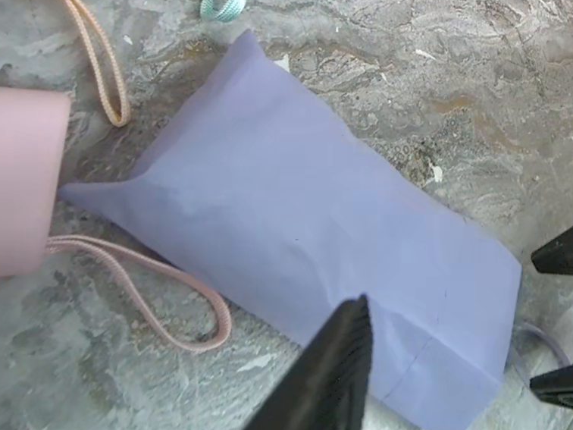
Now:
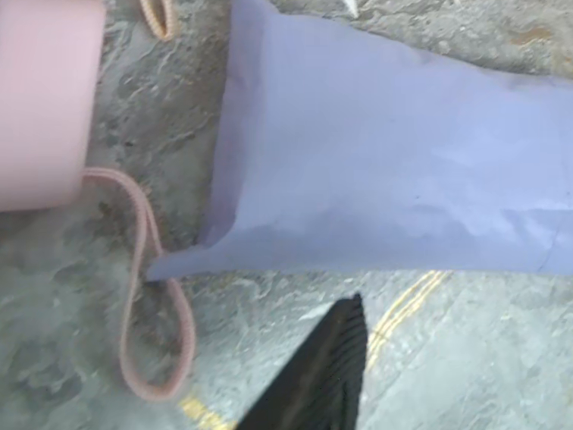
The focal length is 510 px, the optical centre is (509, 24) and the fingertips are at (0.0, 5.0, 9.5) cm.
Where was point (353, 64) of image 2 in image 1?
[286, 136]
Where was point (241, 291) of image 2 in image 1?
[182, 347]
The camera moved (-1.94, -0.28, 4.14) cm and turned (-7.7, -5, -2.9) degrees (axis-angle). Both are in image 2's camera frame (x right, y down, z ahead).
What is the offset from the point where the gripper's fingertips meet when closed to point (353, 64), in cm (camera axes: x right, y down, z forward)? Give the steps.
In image 1: (286, 136)
Lens distortion: small
Corrected for the turn = (286, 136) rotated by (7.7, 5, 2.9) degrees = (337, 54)
Shift in x = 337 - 353 = -16 px
Pixels from centre = 337 - 509 = -172 px
Depth = (focal length × move right - pixels from centre × move ahead) / shift = (510 × (-1.94) - (-172) × 4.14) / (-16) = (-989.4 - (-712.08)) / (-16) = -277.32 / (-16) = 17.3 cm
Right of the camera ≈ -5.3 cm
Down from the camera ≈ 1.2 cm
From the fingertips = (right, down, depth) - fingertips = (-5.3, 1.2, 17.3) - (0.0, 5.0, 9.5) = (-5.3, -3.8, 7.8) cm
Would closing now pinch that exact spot? no
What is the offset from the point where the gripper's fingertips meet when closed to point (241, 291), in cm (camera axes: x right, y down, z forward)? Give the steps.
In image 1: (182, 347)
Lens distortion: small
Corrected for the turn = (182, 347) rotated by (7.7, 5, 2.9) degrees = (248, 232)
Shift in y = 232 - 291 = -59 px
Pixels from centre = 232 - 24 = 208 px
Depth = (focal length × move down - pixels from centre × move ahead) / shift = (510 × (-0.28) - 208 × 4.14) / (-59) = (-142.8 - 861.12) / (-59) = -1003.92 / (-59) = 17.0 cm
Right of the camera ≈ -9.0 cm
Down from the camera ≈ 8.2 cm
From the fingertips = (right, down, depth) - fingertips = (-9.0, 8.2, 17.0) - (0.0, 5.0, 9.5) = (-9.0, 3.2, 7.5) cm
Would closing now pinch that exact spot? no
